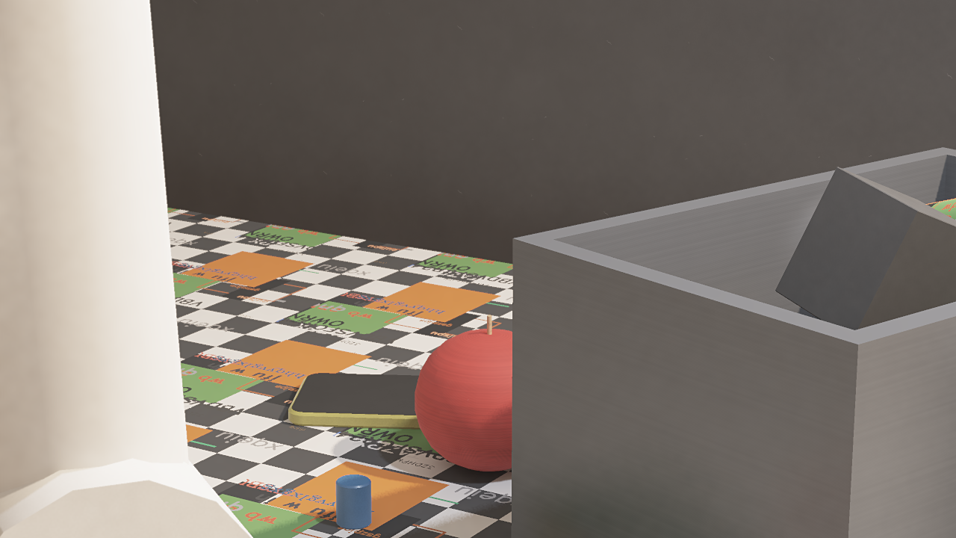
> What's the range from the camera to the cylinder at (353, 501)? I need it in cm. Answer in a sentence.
It's about 104 cm away.
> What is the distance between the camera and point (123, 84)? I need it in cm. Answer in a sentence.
It's about 58 cm away.
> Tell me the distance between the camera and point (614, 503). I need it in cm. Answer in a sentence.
Its depth is about 91 cm.
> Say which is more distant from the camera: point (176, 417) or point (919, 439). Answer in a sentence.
The more distant is point (919, 439).
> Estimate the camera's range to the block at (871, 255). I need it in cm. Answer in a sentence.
The block at (871, 255) sits about 92 cm away.
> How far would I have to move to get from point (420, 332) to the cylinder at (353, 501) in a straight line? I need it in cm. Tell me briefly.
About 33 cm.
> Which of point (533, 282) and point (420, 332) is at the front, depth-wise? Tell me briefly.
Closer: point (533, 282)
